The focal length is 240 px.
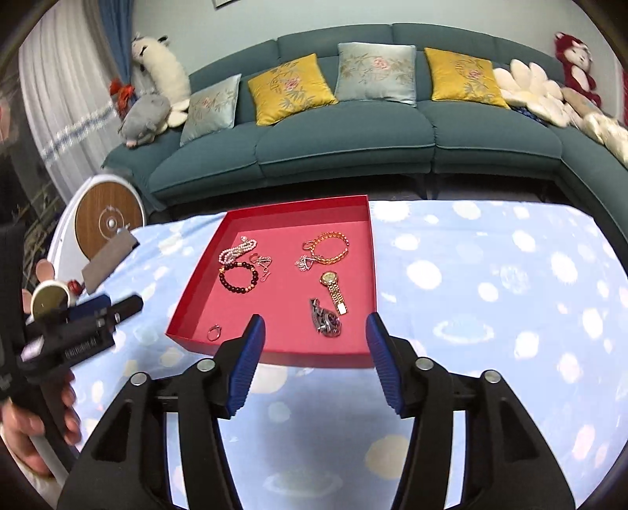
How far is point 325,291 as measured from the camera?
0.30m

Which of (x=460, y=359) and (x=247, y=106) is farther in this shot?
(x=247, y=106)

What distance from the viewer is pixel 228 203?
135.4cm

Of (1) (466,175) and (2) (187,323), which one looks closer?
(2) (187,323)

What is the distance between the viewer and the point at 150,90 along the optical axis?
50.35 inches

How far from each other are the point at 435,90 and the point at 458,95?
4.94 inches

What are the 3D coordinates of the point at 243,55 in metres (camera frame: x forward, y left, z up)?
(1.109, 0.456, 1.284)

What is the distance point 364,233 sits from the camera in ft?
1.19

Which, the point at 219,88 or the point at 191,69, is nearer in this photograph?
the point at 219,88

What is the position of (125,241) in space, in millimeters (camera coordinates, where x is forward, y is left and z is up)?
(513, 519, 36)

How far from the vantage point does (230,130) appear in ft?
3.63

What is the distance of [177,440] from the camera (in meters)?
0.18

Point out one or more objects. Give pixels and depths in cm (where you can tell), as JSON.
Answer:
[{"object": "gold bangle", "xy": [332, 246]}, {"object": "gold watch", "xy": [334, 292], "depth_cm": 29.2}, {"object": "red tray", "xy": [188, 297], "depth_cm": 29.0}, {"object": "silver watch", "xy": [325, 318], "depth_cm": 25.5}, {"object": "ring", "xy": [215, 333]}, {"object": "dark bead bracelet", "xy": [237, 276]}]

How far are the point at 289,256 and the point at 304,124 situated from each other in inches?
30.24

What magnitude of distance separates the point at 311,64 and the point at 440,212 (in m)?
1.20

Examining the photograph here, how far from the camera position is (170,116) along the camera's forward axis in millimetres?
1168

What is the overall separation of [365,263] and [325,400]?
7.23 inches

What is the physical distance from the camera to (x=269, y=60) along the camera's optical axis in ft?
3.68
